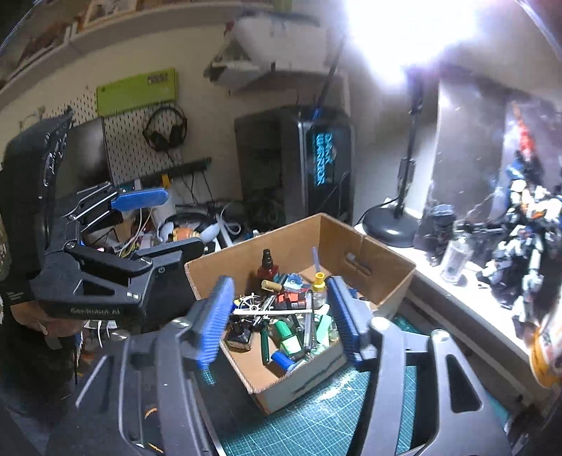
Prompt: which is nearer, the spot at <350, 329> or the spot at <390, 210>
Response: the spot at <350, 329>

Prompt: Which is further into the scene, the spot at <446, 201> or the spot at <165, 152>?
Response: the spot at <165, 152>

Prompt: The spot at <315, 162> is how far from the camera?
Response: 19.9 inches

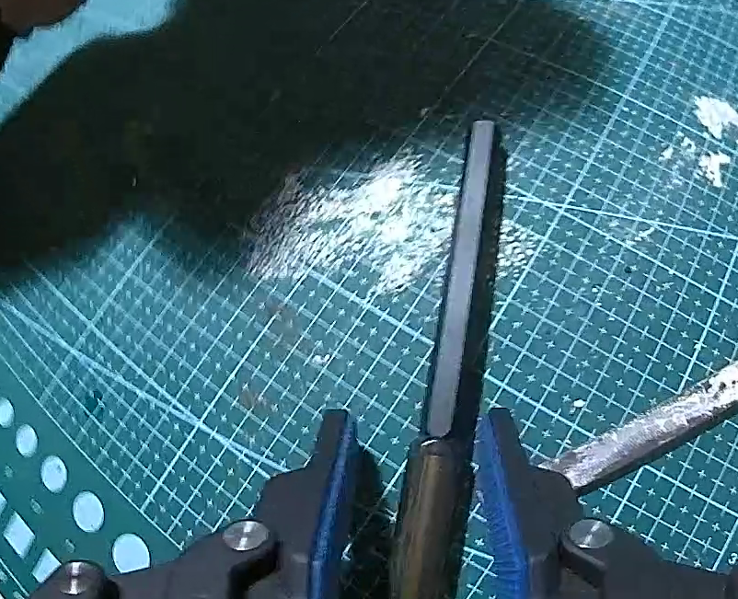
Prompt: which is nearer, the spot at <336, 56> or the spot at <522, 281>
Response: the spot at <522, 281>

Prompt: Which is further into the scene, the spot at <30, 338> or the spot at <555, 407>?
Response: the spot at <30, 338>

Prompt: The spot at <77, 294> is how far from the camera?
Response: 6.5 inches

